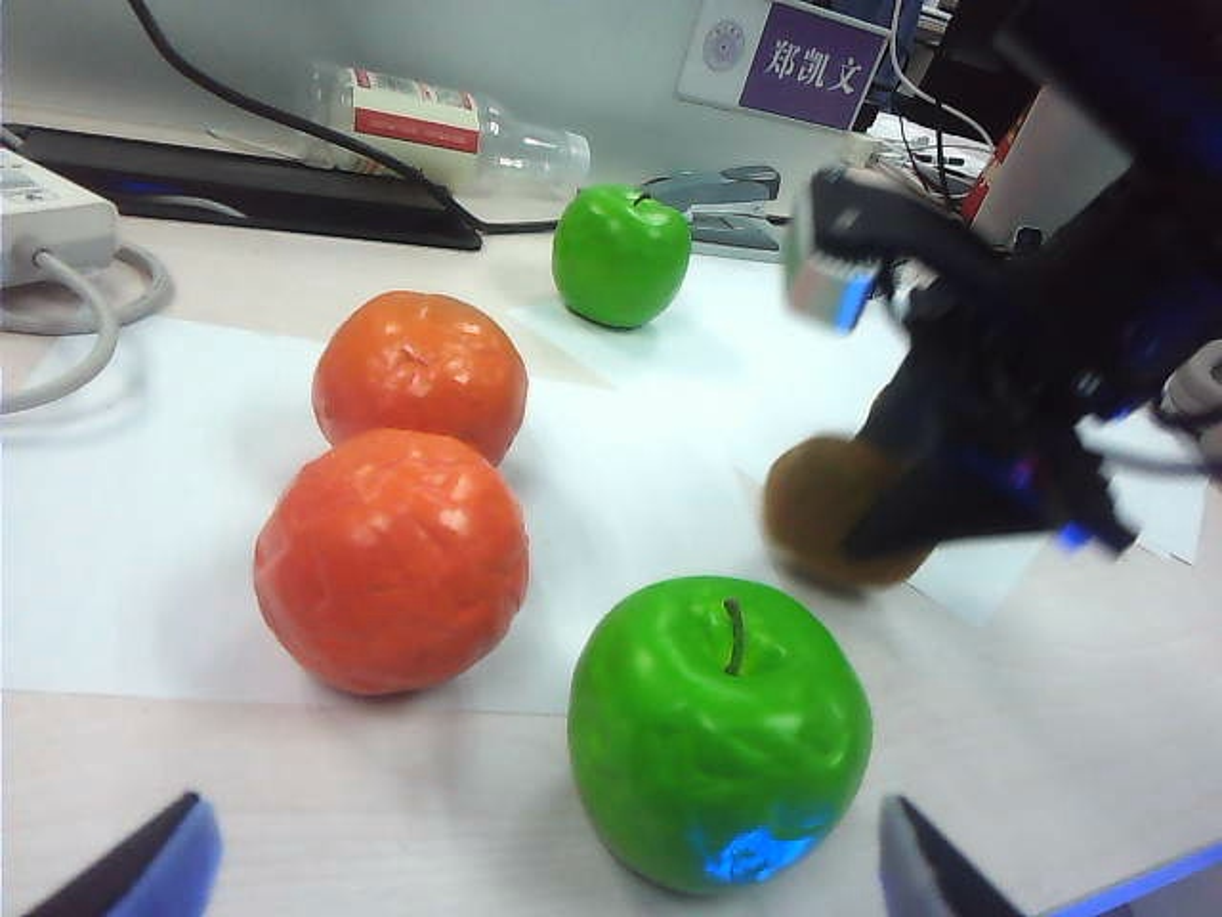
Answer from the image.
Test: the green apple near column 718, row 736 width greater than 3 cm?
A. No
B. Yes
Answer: B
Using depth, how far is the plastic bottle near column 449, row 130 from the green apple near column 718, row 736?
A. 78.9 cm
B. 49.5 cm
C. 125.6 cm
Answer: B
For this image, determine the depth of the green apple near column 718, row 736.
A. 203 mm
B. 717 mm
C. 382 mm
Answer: A
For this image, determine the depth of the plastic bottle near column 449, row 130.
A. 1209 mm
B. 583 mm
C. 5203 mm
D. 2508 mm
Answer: B
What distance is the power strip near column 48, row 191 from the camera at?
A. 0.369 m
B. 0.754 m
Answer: A
